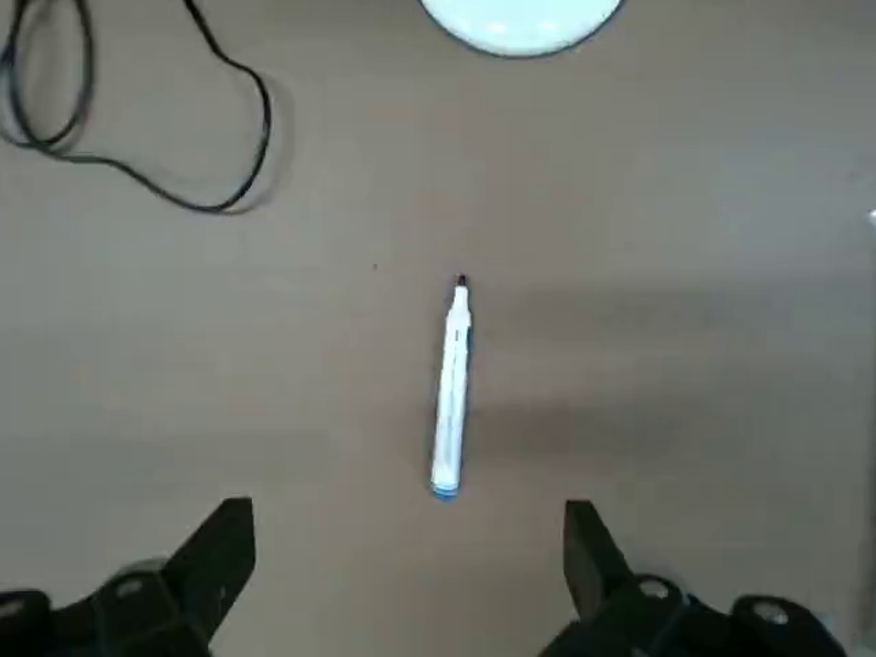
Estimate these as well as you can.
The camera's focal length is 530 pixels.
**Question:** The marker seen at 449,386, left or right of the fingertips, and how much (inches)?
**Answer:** It's 0.4 inches right.

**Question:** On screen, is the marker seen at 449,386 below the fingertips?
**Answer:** Nope.

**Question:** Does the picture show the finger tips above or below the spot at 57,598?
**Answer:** In the picture, the finger tips are above the spot at 57,598.

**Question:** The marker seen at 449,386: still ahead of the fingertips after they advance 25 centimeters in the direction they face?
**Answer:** Nope.

